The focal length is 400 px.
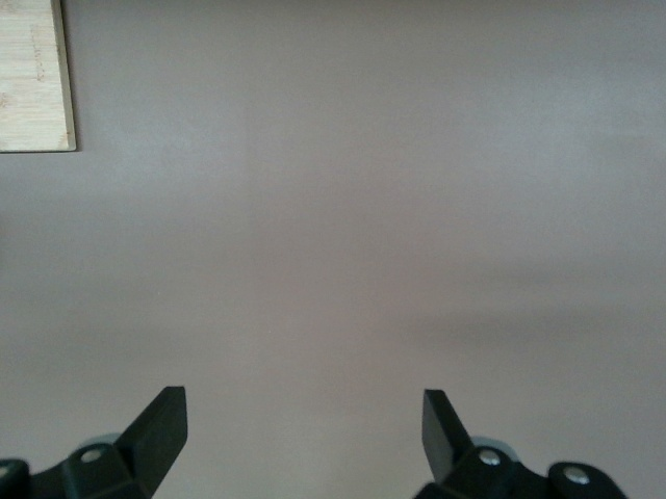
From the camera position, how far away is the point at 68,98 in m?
0.534

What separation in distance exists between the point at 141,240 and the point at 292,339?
0.851ft

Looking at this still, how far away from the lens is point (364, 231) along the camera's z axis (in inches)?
22.15

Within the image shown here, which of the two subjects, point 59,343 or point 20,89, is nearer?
point 20,89

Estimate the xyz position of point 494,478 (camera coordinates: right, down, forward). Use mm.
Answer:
(38, 55, 96)

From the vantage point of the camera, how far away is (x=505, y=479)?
0.096 m

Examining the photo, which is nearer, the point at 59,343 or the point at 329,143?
the point at 329,143

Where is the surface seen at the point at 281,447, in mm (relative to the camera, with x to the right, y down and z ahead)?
(-83, 303, 618)

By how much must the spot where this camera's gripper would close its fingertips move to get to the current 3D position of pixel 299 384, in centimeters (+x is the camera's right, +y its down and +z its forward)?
(-4.4, 13.9, 43.7)

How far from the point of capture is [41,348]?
1.967ft

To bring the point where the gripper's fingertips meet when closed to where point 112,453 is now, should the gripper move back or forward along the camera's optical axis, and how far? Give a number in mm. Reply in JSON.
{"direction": "back", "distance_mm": 58}

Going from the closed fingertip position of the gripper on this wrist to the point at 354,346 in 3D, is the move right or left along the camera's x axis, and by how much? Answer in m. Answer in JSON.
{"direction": "right", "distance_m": 0.038}

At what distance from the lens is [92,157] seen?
553mm

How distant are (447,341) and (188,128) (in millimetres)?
472

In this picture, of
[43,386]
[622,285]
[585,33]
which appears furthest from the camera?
[43,386]

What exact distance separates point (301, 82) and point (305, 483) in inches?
23.50

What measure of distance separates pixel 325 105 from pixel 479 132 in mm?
210

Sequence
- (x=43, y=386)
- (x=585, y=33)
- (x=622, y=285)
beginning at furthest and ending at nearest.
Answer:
(x=43, y=386), (x=622, y=285), (x=585, y=33)

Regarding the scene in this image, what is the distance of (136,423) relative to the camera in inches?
4.70

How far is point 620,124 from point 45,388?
2.991ft

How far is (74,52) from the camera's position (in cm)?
53.2

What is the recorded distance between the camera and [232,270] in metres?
0.575

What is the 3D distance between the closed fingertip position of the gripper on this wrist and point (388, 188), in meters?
0.423

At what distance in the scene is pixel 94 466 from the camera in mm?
103

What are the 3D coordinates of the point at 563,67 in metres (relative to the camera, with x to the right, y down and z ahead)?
(0.299, -0.242, 0.523)

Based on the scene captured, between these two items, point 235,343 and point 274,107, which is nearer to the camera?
point 274,107

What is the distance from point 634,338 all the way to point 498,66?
1.424ft
